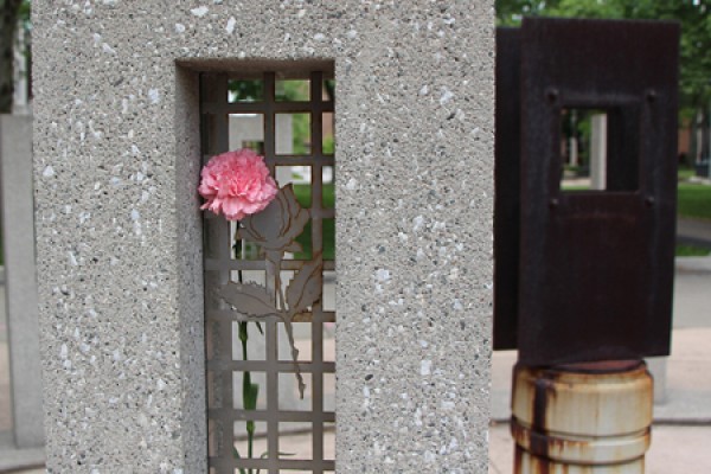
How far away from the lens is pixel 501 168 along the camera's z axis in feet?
8.00

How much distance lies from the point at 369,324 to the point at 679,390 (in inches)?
185

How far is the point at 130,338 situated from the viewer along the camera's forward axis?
7.50ft

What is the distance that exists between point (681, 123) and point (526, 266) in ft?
167

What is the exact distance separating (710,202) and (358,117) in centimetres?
2642

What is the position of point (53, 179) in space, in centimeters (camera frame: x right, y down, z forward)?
(-85, -16, 228)

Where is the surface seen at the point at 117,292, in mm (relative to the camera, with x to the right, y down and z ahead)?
(-670, 155, 2273)

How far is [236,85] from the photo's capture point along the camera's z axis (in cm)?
1183

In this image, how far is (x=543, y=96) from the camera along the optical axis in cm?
225

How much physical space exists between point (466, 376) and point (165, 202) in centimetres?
98

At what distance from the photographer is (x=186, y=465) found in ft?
7.74

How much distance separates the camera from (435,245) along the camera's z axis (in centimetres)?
223

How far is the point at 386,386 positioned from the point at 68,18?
1358mm

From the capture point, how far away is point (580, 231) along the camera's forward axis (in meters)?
2.28

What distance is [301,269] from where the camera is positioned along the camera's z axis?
250 cm

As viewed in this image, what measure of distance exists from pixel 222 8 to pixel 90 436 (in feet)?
4.17

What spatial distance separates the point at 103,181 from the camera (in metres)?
2.26

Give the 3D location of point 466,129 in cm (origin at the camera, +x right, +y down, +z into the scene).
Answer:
(30, -29, 221)
